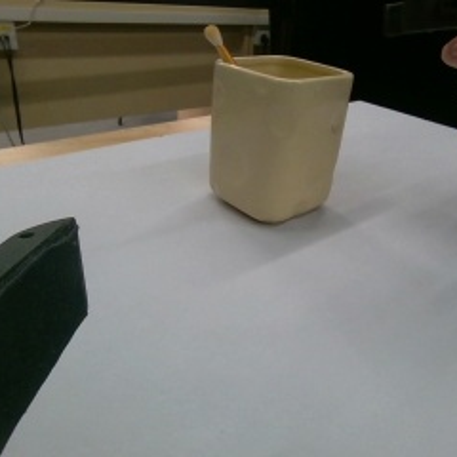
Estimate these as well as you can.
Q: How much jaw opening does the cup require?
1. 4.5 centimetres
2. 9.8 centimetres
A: 2.
